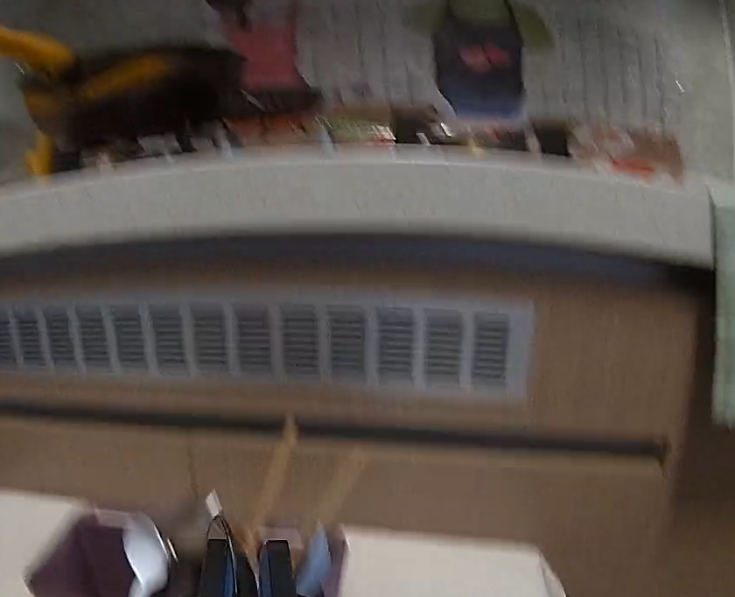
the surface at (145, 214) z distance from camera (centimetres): 38.5
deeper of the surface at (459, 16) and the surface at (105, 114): surface at (459, 16)
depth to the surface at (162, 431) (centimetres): 45.6
